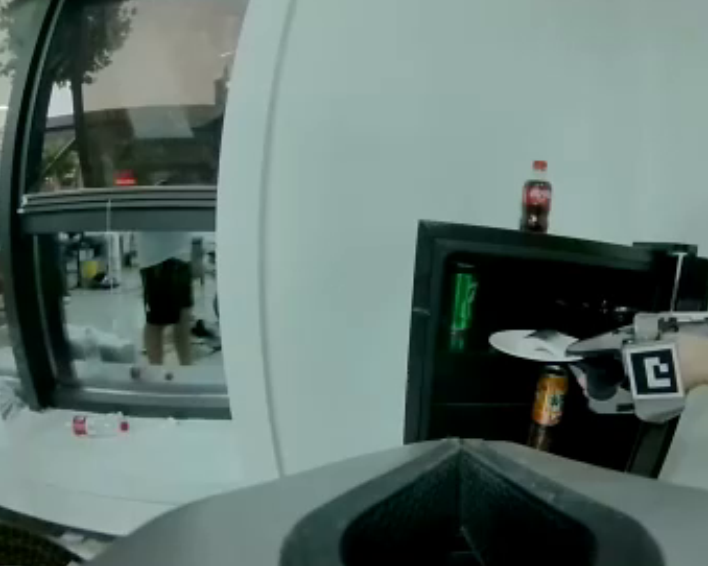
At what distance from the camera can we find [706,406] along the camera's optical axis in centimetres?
38.5

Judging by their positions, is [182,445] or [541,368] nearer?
[541,368]

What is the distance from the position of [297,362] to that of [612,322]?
25.86 inches

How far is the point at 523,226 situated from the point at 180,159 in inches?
38.91

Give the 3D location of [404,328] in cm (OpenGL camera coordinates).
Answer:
(11.3, -10.7, -71.8)

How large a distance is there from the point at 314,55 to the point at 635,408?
0.830 m

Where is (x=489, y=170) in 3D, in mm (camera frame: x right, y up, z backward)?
(298, 265, -649)

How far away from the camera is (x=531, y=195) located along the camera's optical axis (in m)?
0.533

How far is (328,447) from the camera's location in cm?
78.4

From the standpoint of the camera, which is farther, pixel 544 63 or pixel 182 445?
pixel 182 445

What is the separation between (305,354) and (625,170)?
3.181 ft

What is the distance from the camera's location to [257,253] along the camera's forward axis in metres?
0.692

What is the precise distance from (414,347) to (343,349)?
372 millimetres

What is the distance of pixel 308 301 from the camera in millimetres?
717

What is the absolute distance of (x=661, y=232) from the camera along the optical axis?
535mm

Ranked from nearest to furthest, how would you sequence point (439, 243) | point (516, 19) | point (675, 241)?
1. point (439, 243)
2. point (675, 241)
3. point (516, 19)

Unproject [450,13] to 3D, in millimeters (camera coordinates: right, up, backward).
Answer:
(182, 644, -592)

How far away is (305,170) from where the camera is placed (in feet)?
2.197

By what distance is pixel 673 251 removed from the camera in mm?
277

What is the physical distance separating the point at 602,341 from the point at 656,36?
925mm

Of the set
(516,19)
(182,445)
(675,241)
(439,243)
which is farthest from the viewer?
(182,445)

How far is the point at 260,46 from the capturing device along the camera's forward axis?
0.610m

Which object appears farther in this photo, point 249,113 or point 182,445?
point 182,445
